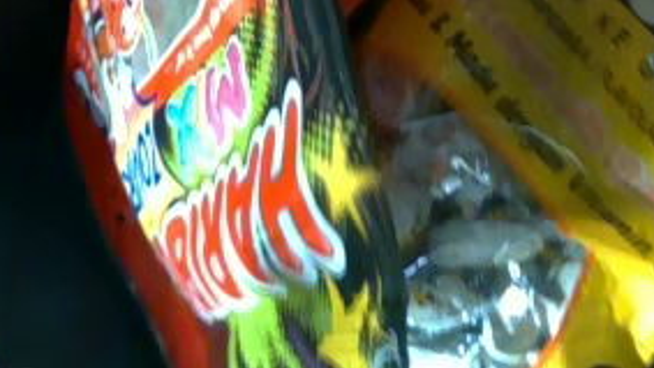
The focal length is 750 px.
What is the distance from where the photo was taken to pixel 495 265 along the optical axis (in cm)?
14.9

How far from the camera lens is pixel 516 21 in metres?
0.142

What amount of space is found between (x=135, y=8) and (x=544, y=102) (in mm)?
81

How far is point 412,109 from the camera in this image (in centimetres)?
15.2

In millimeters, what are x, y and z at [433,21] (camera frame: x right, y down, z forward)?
(21, -32, 149)

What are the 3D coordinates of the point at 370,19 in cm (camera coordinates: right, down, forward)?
(0.9, -3.5, 15.7)

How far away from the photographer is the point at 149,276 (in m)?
0.200

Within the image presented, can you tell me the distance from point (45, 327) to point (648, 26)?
155 millimetres

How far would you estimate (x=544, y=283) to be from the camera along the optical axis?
0.147 metres

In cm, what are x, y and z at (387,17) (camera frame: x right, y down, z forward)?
(1.2, -3.5, 15.5)

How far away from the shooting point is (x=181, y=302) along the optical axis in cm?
18.8

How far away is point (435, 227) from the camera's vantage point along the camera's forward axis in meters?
0.152

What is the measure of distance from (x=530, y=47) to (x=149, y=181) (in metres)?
0.082

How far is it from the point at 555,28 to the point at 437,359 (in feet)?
0.232

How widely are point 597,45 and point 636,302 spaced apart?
1.91 inches

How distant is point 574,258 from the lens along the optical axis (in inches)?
5.65

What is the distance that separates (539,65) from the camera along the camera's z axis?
14.1cm

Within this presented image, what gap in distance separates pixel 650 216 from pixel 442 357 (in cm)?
5.1
